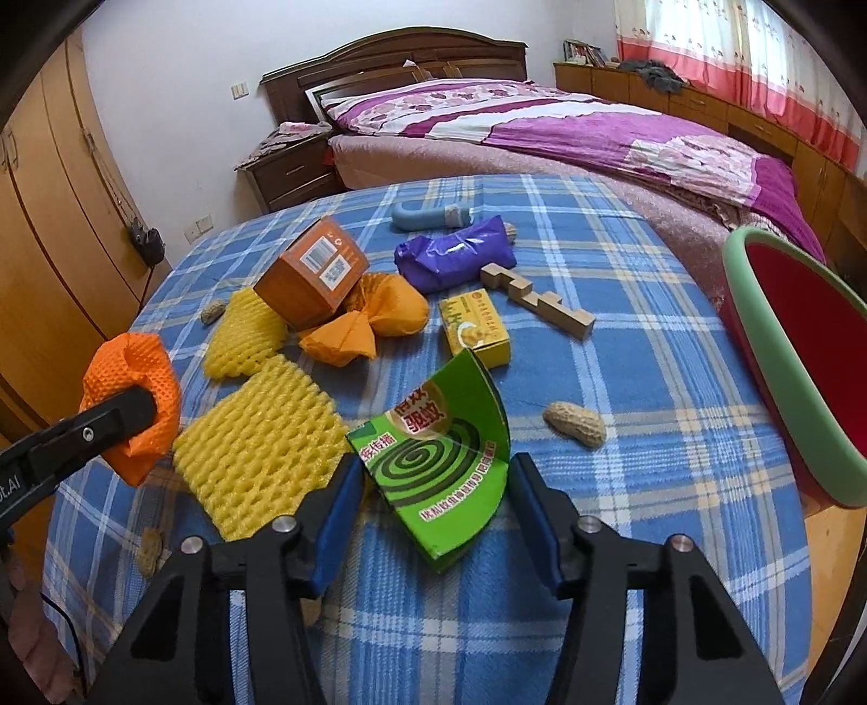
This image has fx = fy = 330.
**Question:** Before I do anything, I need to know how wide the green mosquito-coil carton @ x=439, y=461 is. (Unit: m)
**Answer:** 0.051

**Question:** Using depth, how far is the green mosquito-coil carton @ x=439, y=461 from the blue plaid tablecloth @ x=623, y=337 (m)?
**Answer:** 0.121

